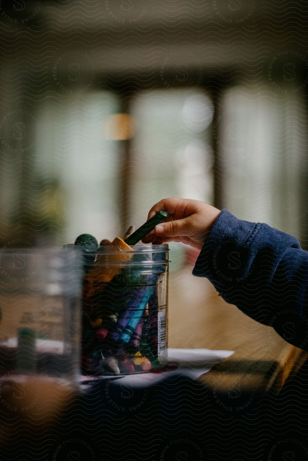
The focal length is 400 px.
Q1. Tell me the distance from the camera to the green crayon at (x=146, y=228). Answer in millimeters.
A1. 457 mm

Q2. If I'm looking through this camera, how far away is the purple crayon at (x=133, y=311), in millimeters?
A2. 402 mm

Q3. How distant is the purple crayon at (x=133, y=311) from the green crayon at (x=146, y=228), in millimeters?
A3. 100 mm

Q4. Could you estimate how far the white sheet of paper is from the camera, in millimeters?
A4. 447 mm

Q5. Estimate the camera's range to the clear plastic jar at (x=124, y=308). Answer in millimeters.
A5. 398 mm

